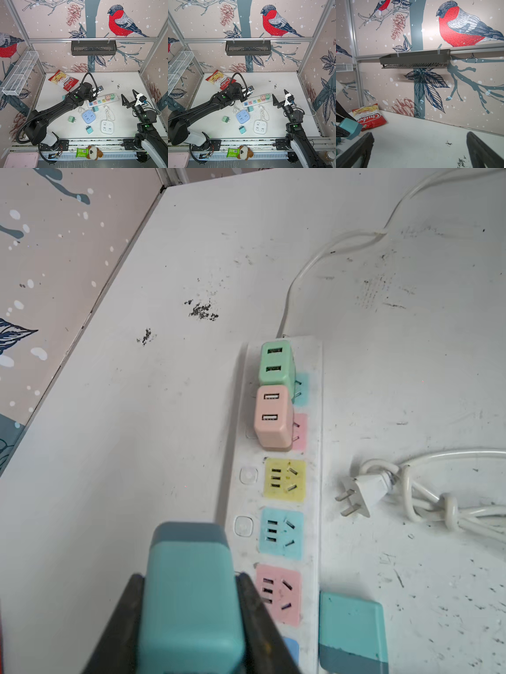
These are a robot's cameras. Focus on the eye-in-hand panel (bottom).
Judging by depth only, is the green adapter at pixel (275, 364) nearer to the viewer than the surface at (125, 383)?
yep
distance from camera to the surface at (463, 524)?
Around 25.2 cm.
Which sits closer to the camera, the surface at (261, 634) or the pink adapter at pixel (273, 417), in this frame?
Should be the surface at (261, 634).
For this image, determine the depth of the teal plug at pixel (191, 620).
Looks like 6.9 cm.
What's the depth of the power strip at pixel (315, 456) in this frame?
About 27.7 cm from the camera.
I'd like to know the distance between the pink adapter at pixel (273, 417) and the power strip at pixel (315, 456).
Around 5.6 cm, point to point.
